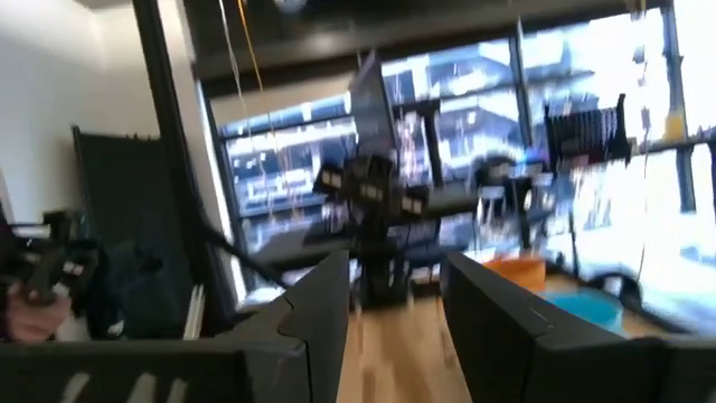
[request] How much further away from here is the spot at (122, 189) than the orange-brown mug at (520, 272)?
[reply] 2.49 m
[request] Pick the farther one: the spot at (639, 266) or the spot at (129, 75).
[reply] the spot at (129, 75)
[request] In this picture, how far from the camera is the spot at (568, 247)?
[reply] 3.53 m
[request] What's the range from the camera to the spot at (250, 41)?
[reply] 3.89 m
